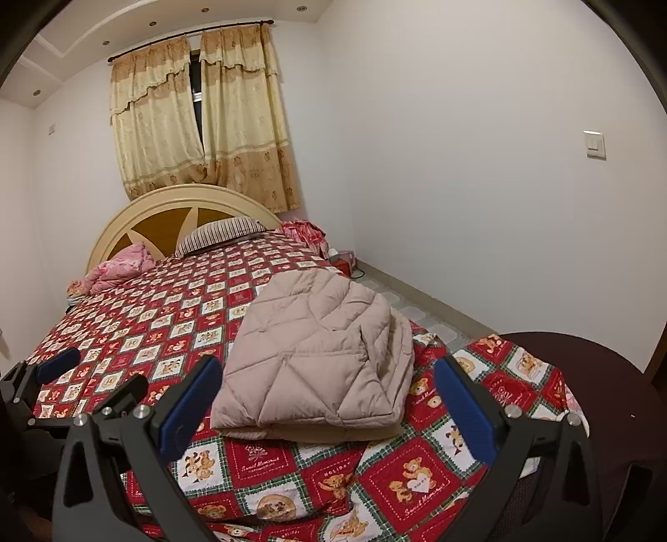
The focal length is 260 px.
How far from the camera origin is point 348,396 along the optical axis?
0.261m

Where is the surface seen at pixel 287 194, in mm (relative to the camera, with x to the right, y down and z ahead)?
(-330, -744, 2021)

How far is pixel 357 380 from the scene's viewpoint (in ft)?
0.895

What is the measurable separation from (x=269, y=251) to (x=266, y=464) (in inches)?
44.21

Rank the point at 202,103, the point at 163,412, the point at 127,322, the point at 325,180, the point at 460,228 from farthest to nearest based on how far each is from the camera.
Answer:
the point at 325,180 → the point at 202,103 → the point at 460,228 → the point at 127,322 → the point at 163,412

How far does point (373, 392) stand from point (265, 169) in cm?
202.5

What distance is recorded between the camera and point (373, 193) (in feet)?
6.102

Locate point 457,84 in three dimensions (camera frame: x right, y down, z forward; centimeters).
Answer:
(64.4, -98.2, 84.4)

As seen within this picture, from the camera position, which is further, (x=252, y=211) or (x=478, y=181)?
(x=252, y=211)

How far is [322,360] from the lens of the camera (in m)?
0.289

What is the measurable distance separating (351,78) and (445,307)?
6.009ft

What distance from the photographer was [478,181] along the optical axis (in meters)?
1.020

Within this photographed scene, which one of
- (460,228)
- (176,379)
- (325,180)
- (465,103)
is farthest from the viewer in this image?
(325,180)

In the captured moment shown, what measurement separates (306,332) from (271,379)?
8.0 cm

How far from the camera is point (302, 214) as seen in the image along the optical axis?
217.9 cm

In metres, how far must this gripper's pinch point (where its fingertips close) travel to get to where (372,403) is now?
0.163

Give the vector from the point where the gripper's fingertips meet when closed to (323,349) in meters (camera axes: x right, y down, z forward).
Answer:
(-0.005, 0.042, 0.173)

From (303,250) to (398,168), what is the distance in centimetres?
88.3

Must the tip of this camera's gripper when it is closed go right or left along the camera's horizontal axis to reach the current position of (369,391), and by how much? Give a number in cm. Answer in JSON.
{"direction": "right", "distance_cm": 4.6}

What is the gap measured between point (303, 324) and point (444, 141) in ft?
4.212

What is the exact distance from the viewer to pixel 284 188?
1998 millimetres

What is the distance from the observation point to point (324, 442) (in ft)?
0.893

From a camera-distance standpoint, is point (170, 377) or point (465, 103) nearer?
point (170, 377)

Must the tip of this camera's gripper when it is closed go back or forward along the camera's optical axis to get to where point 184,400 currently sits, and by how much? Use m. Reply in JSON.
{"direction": "back", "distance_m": 0.050}

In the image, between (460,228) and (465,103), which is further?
(460,228)

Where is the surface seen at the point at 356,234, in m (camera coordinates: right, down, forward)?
(0.274, -0.462, 2.310)

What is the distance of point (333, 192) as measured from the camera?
2215 mm
